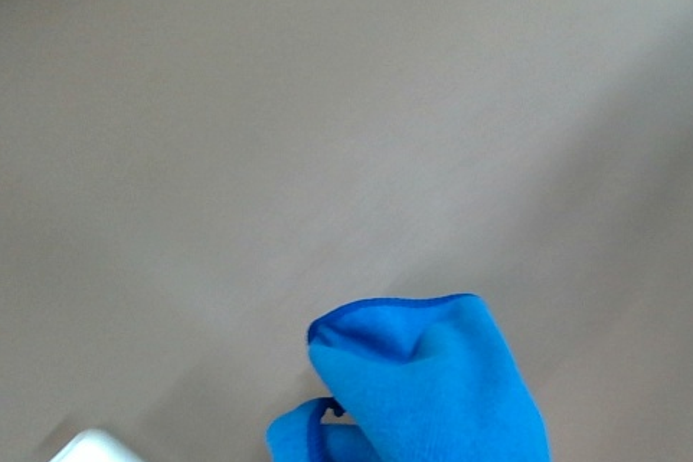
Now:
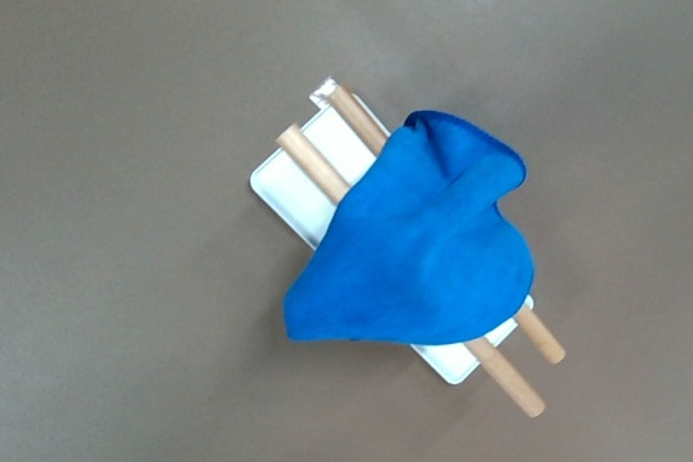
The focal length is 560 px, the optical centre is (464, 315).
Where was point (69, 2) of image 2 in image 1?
out of view
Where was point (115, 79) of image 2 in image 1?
out of view
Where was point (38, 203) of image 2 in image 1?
out of view
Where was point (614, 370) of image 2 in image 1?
out of view
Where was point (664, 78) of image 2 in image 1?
[513, 339]
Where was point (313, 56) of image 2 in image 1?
[42, 405]
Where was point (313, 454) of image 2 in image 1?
out of view
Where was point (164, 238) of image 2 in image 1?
out of view
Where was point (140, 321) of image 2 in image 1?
out of view
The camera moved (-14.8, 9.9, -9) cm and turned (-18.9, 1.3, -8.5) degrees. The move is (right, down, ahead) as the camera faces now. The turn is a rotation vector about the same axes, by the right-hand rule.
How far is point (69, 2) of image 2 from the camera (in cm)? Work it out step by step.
In image 1: out of view, so can't triangulate
Depth by eye ≈ 36.3 cm
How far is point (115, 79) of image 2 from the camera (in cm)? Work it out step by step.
In image 1: out of view, so can't triangulate
Depth by eye ≈ 37.8 cm
